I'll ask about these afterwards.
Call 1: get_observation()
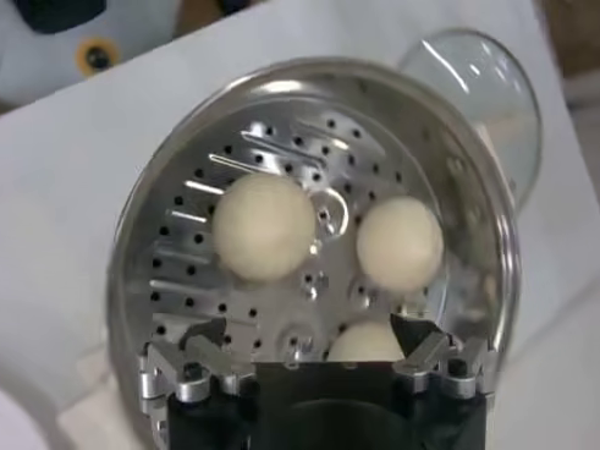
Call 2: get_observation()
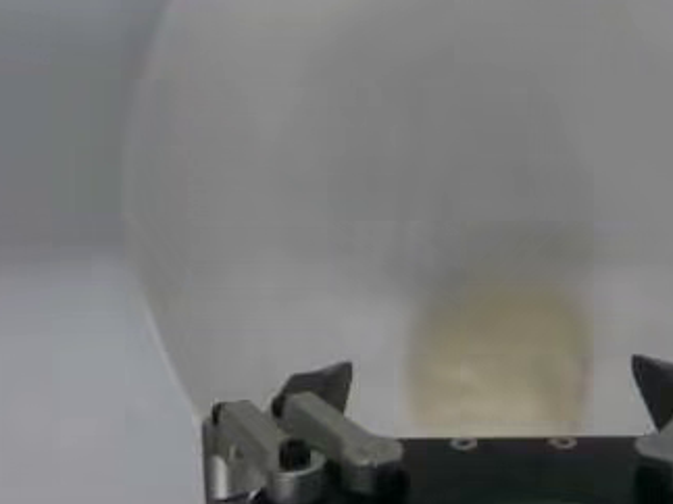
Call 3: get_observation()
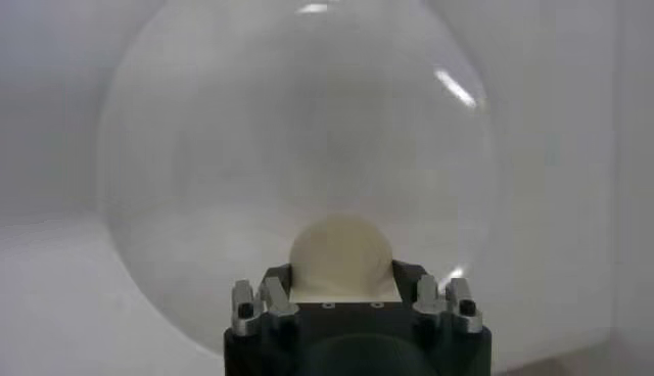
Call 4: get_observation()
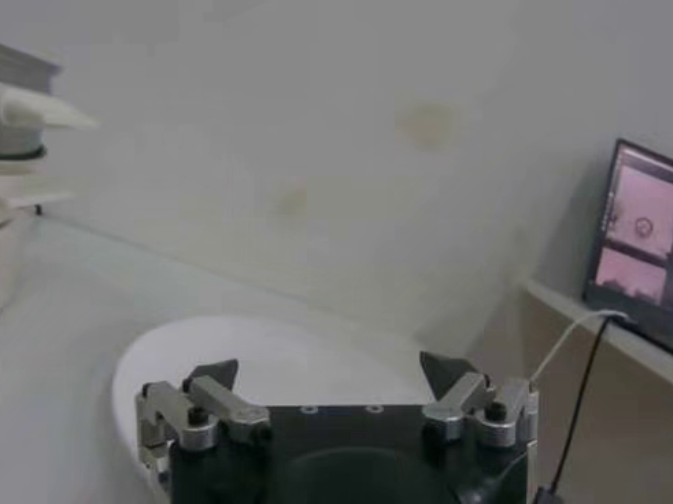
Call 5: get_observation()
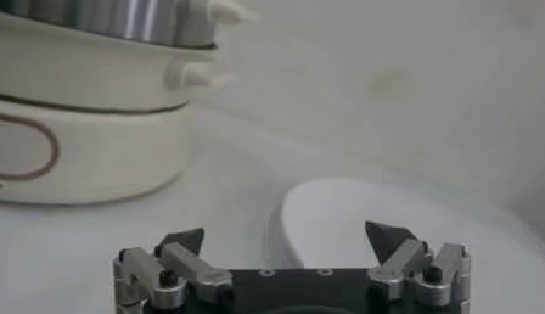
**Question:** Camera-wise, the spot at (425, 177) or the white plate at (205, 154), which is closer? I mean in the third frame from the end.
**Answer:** the white plate at (205, 154)

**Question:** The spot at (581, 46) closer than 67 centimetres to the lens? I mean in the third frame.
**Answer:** yes

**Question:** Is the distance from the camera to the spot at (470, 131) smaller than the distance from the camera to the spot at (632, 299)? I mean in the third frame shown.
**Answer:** yes

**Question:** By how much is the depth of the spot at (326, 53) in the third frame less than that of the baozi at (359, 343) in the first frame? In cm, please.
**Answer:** 4.2 centimetres

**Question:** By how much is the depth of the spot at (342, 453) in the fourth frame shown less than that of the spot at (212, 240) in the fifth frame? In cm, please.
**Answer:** 22.6 centimetres

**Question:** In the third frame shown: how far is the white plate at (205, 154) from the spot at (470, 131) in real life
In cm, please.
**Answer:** roughly 22.3 centimetres

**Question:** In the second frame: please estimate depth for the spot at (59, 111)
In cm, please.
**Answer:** roughly 27.6 centimetres

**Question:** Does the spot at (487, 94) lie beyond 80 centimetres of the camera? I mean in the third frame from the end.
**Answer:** no

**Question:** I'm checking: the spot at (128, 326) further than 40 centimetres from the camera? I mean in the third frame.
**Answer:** no

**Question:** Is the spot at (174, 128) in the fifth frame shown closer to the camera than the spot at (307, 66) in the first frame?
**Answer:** no

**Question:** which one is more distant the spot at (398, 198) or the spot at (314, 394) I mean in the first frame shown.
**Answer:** the spot at (398, 198)

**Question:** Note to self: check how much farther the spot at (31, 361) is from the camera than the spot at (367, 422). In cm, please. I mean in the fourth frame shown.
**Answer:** roughly 18.9 centimetres

